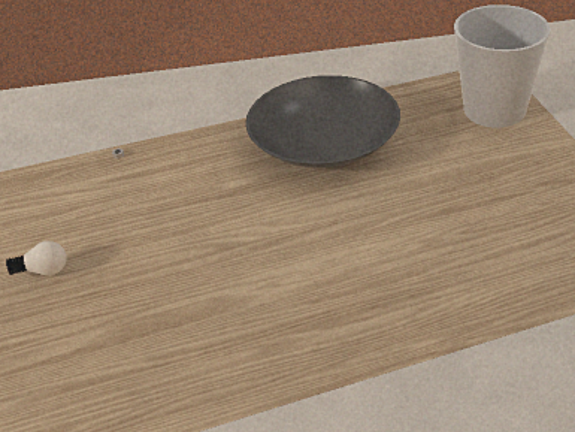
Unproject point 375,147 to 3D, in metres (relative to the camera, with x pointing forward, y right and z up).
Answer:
(0.729, 0.081, 0.063)

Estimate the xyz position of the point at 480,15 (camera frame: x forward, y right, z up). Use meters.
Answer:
(0.780, 0.190, 0.197)

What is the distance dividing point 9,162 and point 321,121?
0.304m

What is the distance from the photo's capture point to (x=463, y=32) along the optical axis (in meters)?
0.776

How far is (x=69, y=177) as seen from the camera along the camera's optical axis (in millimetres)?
787

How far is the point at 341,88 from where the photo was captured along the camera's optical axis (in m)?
0.825

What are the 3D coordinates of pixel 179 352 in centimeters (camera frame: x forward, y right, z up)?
(61.0, -7.9, -10.1)

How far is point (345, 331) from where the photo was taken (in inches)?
23.89

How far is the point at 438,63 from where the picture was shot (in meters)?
0.883

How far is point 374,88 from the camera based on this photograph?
0.806 meters

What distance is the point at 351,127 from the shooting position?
31.44 inches

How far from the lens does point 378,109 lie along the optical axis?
2.615 ft

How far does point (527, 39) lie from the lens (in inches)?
30.55
